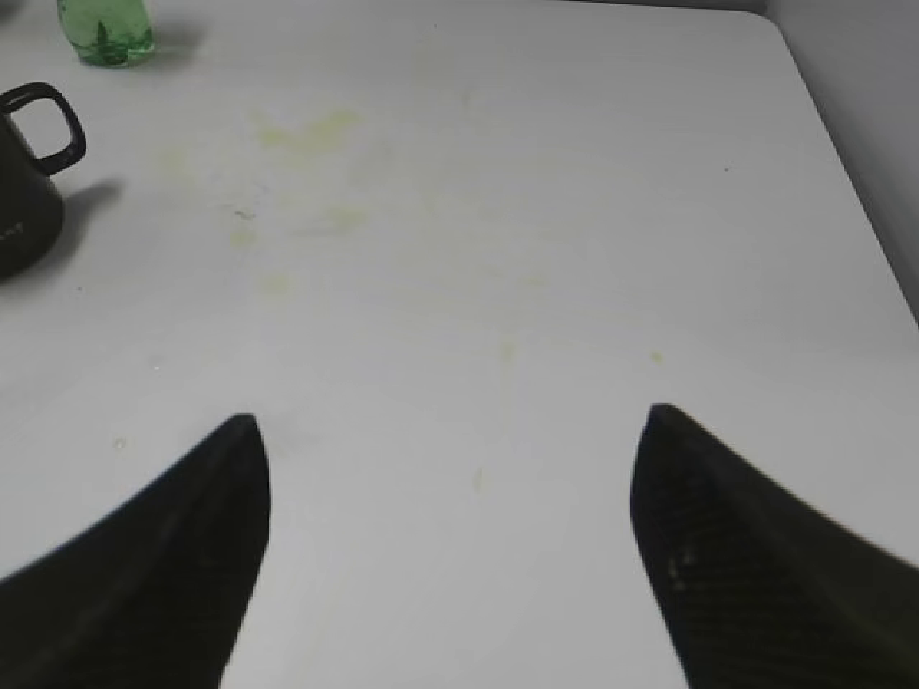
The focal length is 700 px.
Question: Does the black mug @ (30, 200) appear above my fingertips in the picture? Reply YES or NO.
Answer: YES.

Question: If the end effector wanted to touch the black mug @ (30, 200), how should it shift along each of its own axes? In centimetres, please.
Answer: It's 22.8 cm to the left, 2.9 cm down and 28.8 cm forward.

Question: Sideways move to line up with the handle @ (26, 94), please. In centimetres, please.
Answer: Close to 22.8 cm to the left.

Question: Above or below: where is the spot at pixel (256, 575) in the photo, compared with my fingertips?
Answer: The spot at pixel (256, 575) appears below the fingertips in the photo.

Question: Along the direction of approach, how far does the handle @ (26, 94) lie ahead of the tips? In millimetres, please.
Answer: 309 mm along the approach axis.

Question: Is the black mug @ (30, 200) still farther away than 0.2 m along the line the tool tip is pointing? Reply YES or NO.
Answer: YES

